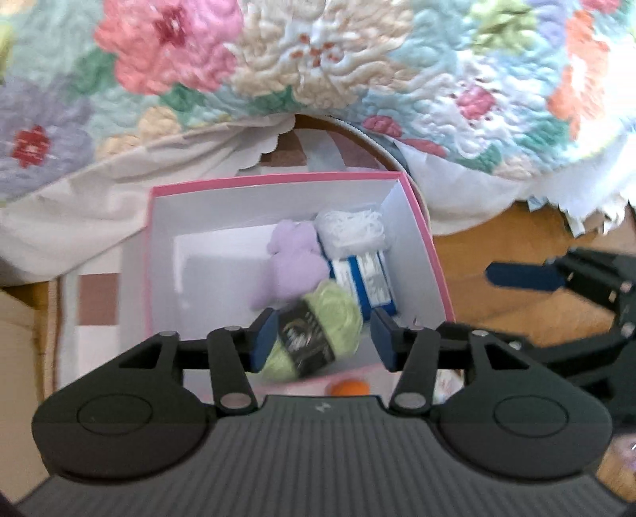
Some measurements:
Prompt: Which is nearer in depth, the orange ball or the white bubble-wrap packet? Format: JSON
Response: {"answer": "orange ball"}

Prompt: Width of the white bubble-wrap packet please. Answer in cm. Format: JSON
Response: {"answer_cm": 5.6}

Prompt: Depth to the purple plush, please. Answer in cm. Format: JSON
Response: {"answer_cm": 33.3}

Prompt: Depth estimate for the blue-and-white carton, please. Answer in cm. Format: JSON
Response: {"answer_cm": 36.5}

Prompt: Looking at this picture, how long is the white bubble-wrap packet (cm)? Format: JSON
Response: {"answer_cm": 8.4}

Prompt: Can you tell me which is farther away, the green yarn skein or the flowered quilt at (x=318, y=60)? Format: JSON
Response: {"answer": "green yarn skein"}

